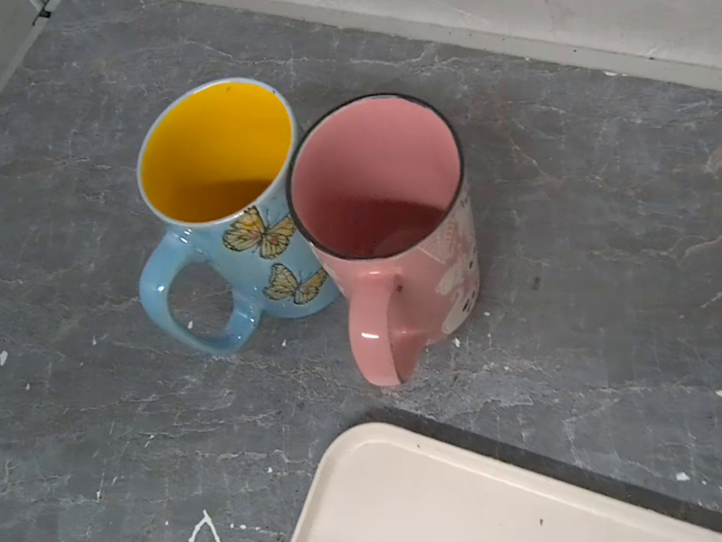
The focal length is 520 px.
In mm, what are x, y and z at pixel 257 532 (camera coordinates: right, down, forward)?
(-61, 149, 316)

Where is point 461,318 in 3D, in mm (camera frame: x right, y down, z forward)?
(64, 28, 320)

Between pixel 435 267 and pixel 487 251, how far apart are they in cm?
11.4

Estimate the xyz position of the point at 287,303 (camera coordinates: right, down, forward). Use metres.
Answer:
(-0.043, 0.021, 0.340)

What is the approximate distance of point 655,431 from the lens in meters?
0.27

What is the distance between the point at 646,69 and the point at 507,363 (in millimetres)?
244

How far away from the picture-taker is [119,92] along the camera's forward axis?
1.691 feet

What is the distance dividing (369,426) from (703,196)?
263 mm

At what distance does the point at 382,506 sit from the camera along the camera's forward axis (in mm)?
297

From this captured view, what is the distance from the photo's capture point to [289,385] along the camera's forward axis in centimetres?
35.1

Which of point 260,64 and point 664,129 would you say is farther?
point 260,64

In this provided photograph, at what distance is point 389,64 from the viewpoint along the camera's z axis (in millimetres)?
447

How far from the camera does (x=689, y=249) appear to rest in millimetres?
312

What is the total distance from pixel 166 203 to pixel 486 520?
0.780 feet

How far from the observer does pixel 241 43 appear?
0.50 m

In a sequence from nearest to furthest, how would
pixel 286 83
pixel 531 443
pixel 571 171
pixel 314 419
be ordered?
pixel 531 443 → pixel 314 419 → pixel 571 171 → pixel 286 83

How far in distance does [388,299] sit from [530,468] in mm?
137

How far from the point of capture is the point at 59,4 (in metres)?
0.59

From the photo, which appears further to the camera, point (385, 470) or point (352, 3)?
point (352, 3)

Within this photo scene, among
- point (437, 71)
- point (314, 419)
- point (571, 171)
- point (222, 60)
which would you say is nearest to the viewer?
point (314, 419)

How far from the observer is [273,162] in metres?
0.35

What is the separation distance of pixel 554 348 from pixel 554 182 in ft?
0.38

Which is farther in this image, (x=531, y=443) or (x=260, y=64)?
(x=260, y=64)
